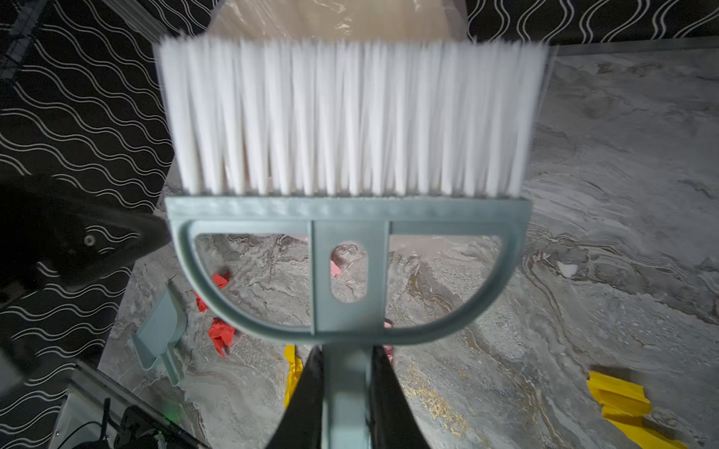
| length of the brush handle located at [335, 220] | 107 millimetres |
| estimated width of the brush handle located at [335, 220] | 46 millimetres |
